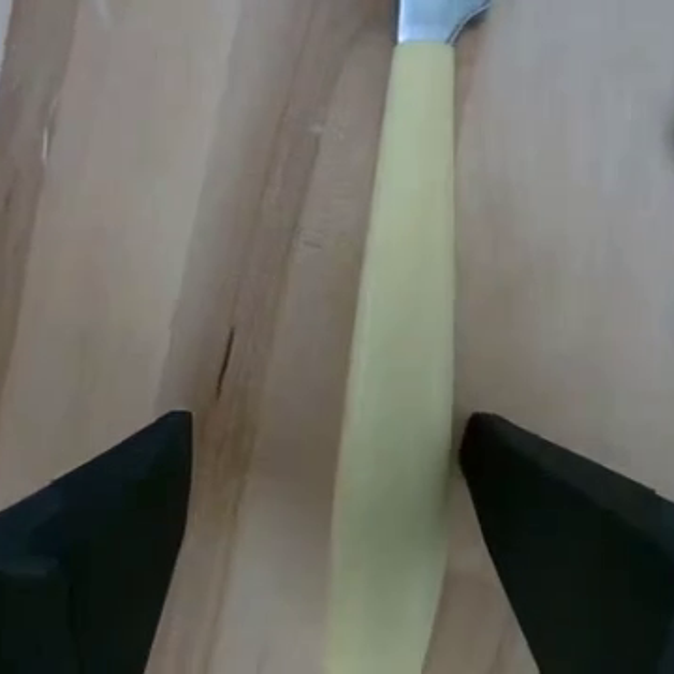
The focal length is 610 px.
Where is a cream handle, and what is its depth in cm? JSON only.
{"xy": [394, 452], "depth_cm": 10.0}
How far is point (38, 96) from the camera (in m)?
0.110
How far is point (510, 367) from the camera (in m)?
0.104
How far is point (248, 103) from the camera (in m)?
0.106
